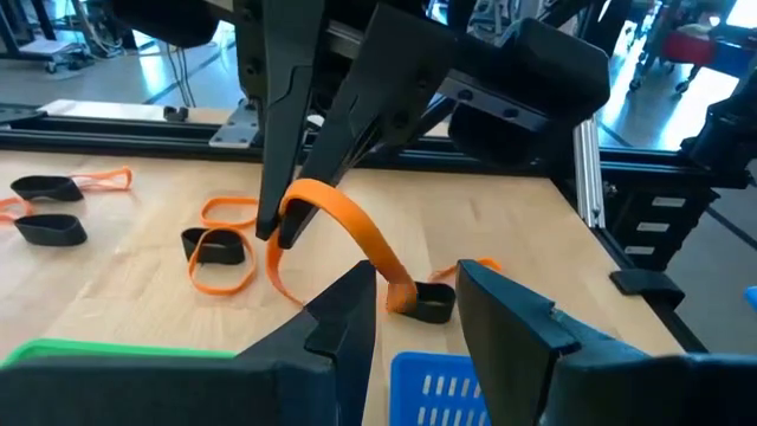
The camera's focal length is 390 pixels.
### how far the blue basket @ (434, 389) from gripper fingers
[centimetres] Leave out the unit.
12.8

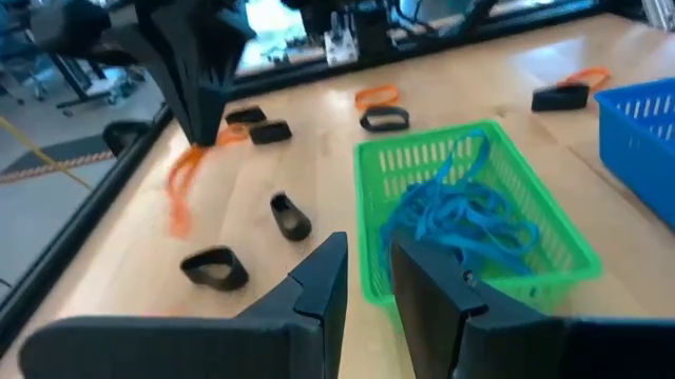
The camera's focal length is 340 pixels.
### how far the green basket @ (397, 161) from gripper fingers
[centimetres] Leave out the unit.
18.5

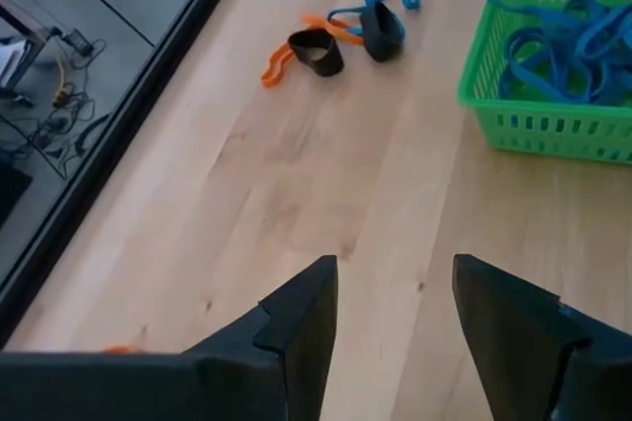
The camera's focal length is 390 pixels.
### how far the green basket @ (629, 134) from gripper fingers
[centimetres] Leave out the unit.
13.7

